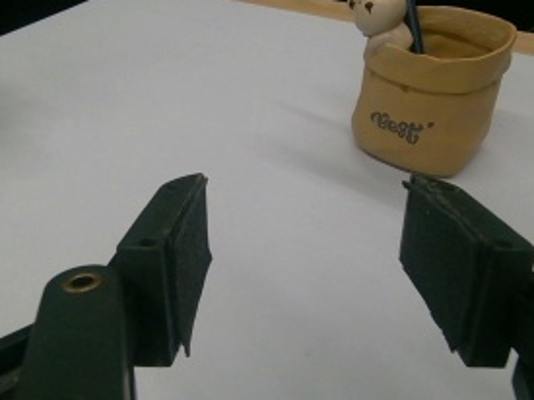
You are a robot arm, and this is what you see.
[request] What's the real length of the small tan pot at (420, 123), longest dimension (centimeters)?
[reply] Probably 10.1 centimeters.
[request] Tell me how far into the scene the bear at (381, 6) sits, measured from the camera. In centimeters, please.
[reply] I'd estimate 21.6 centimeters.
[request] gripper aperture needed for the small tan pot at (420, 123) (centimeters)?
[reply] Probably around 7.2 centimeters.
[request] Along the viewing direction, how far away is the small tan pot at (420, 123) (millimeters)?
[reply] 234 millimeters from the camera.
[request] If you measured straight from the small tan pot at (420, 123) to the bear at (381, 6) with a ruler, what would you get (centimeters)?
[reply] Straight line: 6.5 centimeters.
